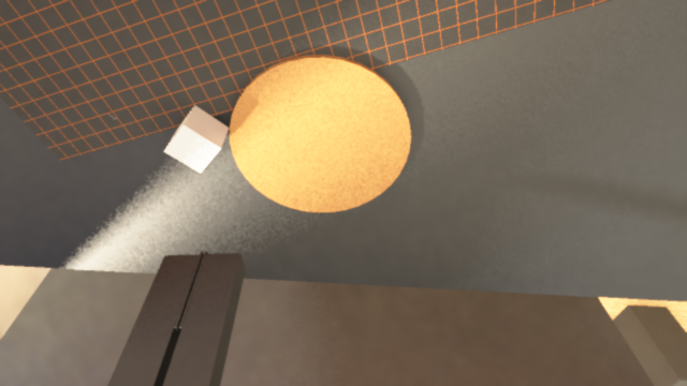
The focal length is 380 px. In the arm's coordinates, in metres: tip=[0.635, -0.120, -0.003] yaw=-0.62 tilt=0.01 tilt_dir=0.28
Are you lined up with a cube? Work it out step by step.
Cube: pixel (198, 139)
Where the gripper would land: (248, 130)
Offset right in the picture ≈ -0.023 m
Offset up in the picture ≈ 0.005 m (as if seen from straight overhead; perspective puts the point's pixel below the landing spot)
Picture right, in the arm's axes = (cos(yaw), sin(yaw)) = (cos(-0.62), sin(-0.62)) = (0.814, -0.581)
Picture up, in the arm's axes = (-sin(yaw), cos(yaw)) = (0.581, 0.814)
Move = offset right · picture right + offset up · picture up = -0.023 · (0.814, -0.581) + 0.005 · (0.581, 0.814) = (-0.016, 0.017) m
New position = tip + move = (0.635, -0.120) + (-0.016, 0.017) = (0.619, -0.103) m
Length of the move = √((-0.016)² + 0.017²) = 0.023 m
Lined up (within 0.02 m)? 0.023 ≥ 0.02, so no
